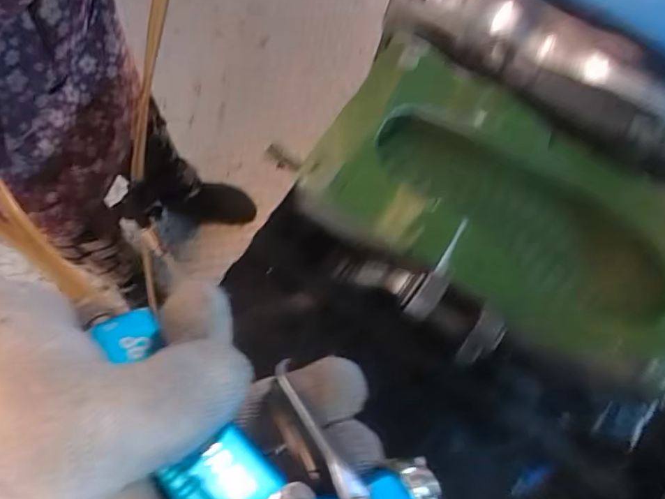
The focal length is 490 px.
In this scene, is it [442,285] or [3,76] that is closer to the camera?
[442,285]

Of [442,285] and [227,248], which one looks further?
[227,248]

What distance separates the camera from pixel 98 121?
25.69 inches

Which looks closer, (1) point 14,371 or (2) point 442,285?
(1) point 14,371

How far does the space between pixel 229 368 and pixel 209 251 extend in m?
1.143

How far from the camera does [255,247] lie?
56.0 centimetres

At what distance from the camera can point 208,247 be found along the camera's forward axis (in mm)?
1258

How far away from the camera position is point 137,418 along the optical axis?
117 mm

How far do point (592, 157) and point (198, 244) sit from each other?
97.2 centimetres

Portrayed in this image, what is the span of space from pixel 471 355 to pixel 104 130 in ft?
1.842

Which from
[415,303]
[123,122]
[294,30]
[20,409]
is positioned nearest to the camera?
[20,409]

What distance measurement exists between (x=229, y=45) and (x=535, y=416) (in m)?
1.376

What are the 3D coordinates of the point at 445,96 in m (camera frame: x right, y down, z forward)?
(0.099, -0.137, 0.482)

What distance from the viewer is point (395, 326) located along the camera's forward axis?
424mm

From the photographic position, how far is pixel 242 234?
1268 millimetres

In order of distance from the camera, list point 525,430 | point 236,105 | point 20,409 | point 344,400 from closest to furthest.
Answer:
point 20,409, point 344,400, point 525,430, point 236,105

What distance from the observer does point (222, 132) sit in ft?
4.620

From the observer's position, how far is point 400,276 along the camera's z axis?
39.1 cm

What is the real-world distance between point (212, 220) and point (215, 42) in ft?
1.883

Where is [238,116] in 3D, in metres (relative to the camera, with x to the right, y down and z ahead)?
(-0.276, -0.376, 1.438)

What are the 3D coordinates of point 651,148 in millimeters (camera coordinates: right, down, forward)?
(278, -86, 486)

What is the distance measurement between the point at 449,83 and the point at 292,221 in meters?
0.207

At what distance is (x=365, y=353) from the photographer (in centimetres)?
44.0
